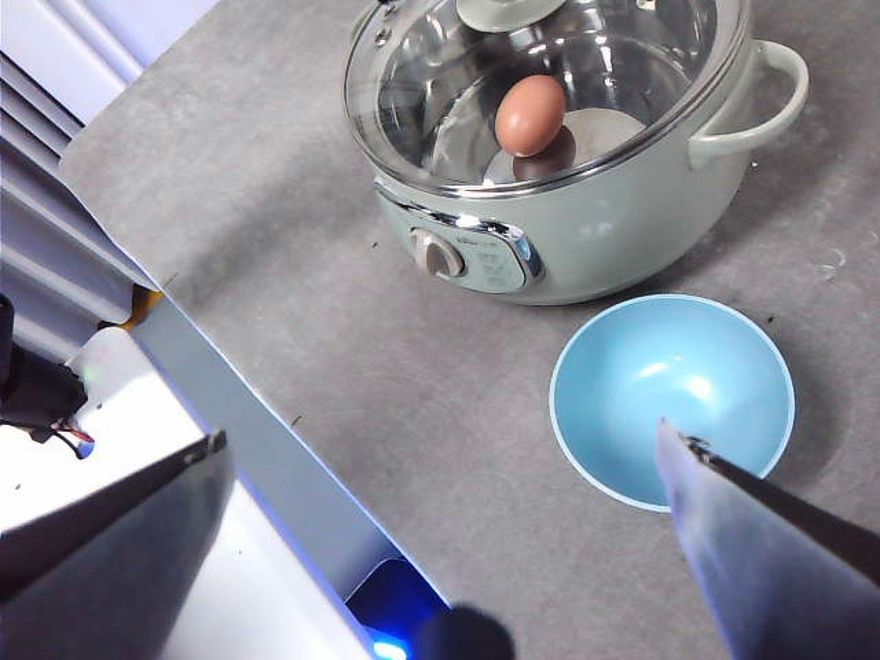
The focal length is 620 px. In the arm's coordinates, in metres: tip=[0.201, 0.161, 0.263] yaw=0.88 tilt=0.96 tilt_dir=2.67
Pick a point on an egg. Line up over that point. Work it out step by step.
Egg: at (530, 116)
Going straight down, the gripper lands at: (581, 612)
Offset right in the picture ≈ 0.006 m, after correcting for the viewing angle (in raw pixels, the point is left of the landing spot)
Offset up in the picture ≈ 0.284 m
Picture right, in the arm's axes = (cos(yaw), sin(yaw)) = (cos(0.88), sin(0.88)) = (0.637, 0.771)
Picture up, in the arm's axes = (-sin(yaw), cos(yaw)) = (-0.771, 0.637)
Move = offset right × picture right + offset up × picture up = 0.006 × (0.637, 0.771) + 0.284 × (-0.771, 0.637) = (-0.215, 0.186) m
Goal = tip + move = (0.201, 0.161) + (-0.215, 0.186) = (-0.014, 0.347) m
Distance to move = √((-0.215)² + 0.186²) = 0.284 m
Already lined up (within 0.02 m)? 0.284 ≥ 0.02, so no
